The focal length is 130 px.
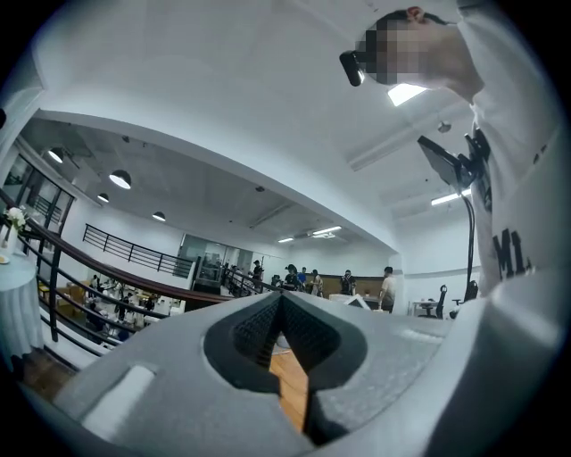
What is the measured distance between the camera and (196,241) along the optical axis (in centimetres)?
542.9

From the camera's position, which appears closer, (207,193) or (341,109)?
(341,109)

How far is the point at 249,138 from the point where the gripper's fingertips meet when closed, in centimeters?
162.2

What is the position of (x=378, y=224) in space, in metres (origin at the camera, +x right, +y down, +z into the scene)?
(2.127, -0.071, 2.663)

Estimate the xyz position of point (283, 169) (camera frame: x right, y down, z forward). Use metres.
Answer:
(-0.007, -0.663, 1.451)

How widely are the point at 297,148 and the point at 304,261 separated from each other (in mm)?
4971

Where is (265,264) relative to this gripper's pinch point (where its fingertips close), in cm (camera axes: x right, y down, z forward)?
(-77.1, 147.6, 530.8)

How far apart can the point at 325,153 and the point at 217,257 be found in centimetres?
588.6

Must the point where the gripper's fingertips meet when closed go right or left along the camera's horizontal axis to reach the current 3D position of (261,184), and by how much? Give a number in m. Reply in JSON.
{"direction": "left", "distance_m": 0.249}

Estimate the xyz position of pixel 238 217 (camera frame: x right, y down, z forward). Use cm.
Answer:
(-203.6, -46.5, 587.7)

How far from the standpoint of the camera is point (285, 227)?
597.6 centimetres

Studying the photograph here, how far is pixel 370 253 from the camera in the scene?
4.175 metres

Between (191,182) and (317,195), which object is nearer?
(317,195)

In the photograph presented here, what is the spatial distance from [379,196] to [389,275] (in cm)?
234.2

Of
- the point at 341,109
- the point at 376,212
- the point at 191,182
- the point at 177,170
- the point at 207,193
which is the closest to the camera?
the point at 341,109

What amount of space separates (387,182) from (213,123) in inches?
141.08

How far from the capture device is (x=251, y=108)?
1.452 meters

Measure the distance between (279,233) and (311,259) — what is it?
1823 mm

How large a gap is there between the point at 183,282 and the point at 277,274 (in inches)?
156.86

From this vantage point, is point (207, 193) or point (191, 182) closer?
point (191, 182)

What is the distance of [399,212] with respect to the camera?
349.5 cm

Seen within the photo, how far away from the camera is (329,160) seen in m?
2.114

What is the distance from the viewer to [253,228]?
242.58 inches

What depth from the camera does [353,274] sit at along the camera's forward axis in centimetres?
433.7

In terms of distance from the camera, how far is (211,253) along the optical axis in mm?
5671

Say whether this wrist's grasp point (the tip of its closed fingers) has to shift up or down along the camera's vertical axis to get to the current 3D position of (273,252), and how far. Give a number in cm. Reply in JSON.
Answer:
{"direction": "down", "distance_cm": 103.6}

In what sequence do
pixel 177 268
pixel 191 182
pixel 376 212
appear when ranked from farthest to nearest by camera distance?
1. pixel 177 268
2. pixel 191 182
3. pixel 376 212
